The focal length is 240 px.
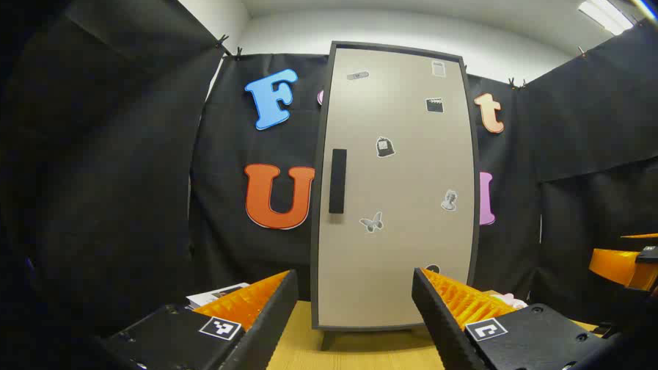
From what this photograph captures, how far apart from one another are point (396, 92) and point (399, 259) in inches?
16.89

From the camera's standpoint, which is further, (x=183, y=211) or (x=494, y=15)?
(x=494, y=15)

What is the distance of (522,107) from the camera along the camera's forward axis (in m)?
0.92

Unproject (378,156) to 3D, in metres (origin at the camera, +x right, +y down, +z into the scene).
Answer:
(0.102, -0.069, 0.479)

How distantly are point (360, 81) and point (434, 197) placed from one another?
349mm

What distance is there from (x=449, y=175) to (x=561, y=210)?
85.6cm

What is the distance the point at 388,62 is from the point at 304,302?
0.97 meters

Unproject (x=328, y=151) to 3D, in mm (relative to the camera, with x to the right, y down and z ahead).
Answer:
(-2, -79, 490)

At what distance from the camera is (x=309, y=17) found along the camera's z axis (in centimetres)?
154.1

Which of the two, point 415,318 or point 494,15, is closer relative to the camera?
point 415,318

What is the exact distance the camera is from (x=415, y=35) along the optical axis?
1387mm

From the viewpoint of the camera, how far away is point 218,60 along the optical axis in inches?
37.20

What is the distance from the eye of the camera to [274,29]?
154.5cm

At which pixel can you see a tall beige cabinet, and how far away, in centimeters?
(394, 189), 46.9 centimeters

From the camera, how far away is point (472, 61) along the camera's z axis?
4.190ft

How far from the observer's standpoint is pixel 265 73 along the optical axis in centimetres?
104.7

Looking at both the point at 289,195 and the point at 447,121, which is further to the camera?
the point at 289,195

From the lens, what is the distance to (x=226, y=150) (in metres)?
0.95
